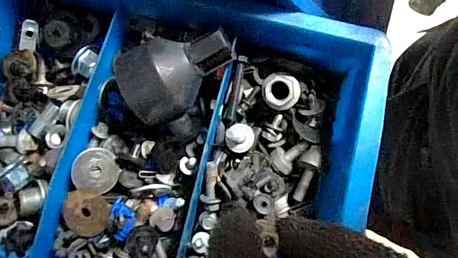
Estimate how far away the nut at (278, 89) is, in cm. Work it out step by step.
Edges: (261, 91), (301, 91)
Real span ≈ 2.7 cm
Span in pixels = 301 − 261 = 40 px
Focal length ≈ 390 px
Depth = focal length × real span / span in pixels = 390 × 2.7 / 40 = 26.3 cm
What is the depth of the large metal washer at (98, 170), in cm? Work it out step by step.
Edges: (70, 170), (120, 170)
Real span ≈ 3.3 cm
Span in pixels = 120 − 70 = 50 px
Depth = focal length × real span / span in pixels = 390 × 3.3 / 50 = 25.7 cm
